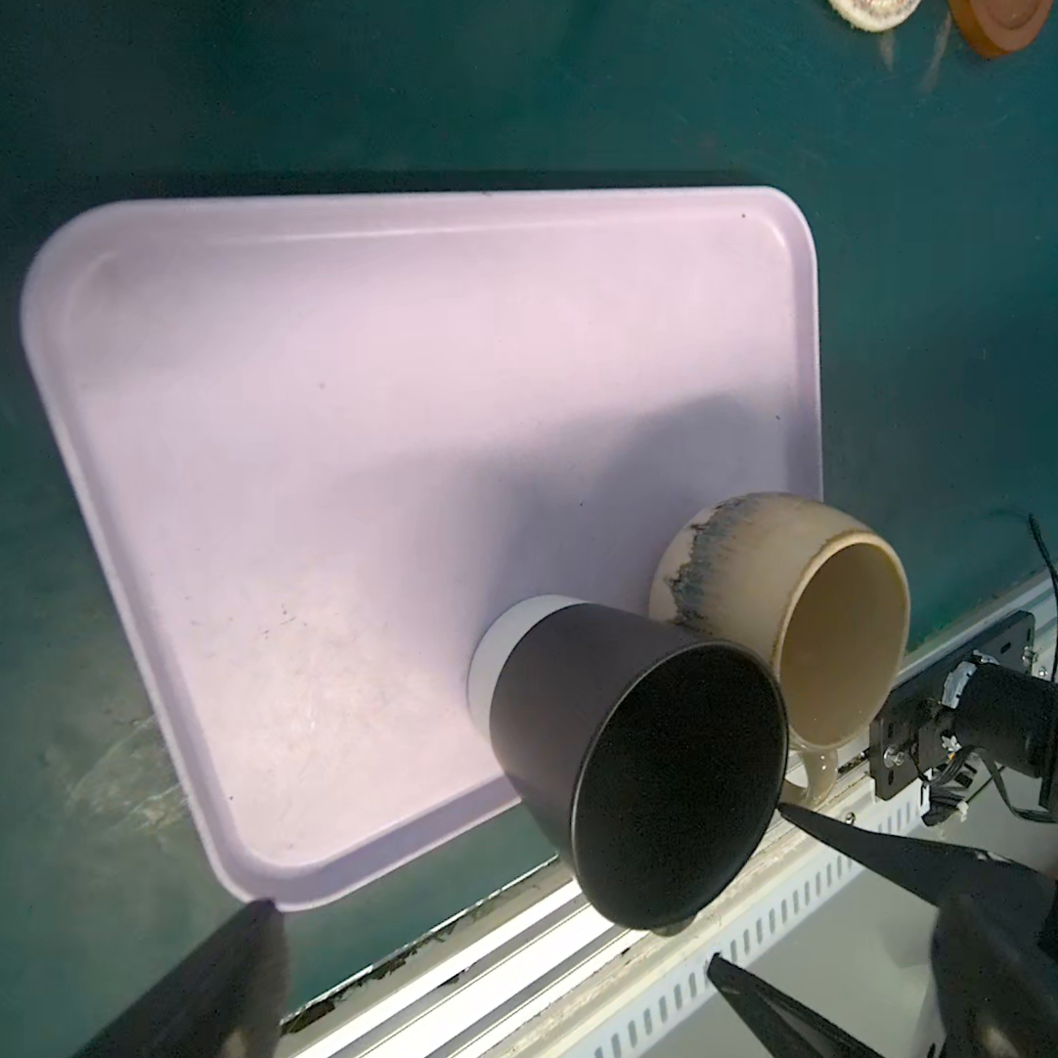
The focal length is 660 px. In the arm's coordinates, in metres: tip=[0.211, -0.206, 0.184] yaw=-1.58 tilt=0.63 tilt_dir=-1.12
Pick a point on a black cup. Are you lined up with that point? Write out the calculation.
Black cup: pixel (594, 711)
Going straight down, the gripper lands at: (337, 601)
Offset right in the picture ≈ 0.054 m
Offset up in the picture ≈ -0.020 m
Picture right, in the arm's axes = (cos(yaw), sin(yaw)) = (cos(-1.58), sin(-1.58)) = (-0.009, -1.000)
Picture up, in the arm's axes = (-sin(yaw), cos(yaw)) = (1.000, -0.009)
Move = offset right × picture right + offset up × picture up = 0.054 × (-0.009, -1.000) + (-0.020) × (1.000, -0.009) = (-0.020, -0.054) m
New position = tip + move = (0.211, -0.206) + (-0.020, -0.054) = (0.191, -0.260) m
Distance to move = √((-0.020)² + (-0.054)²) = 0.058 m
Lined up (within 0.02 m)? 0.058 ≥ 0.02, so no
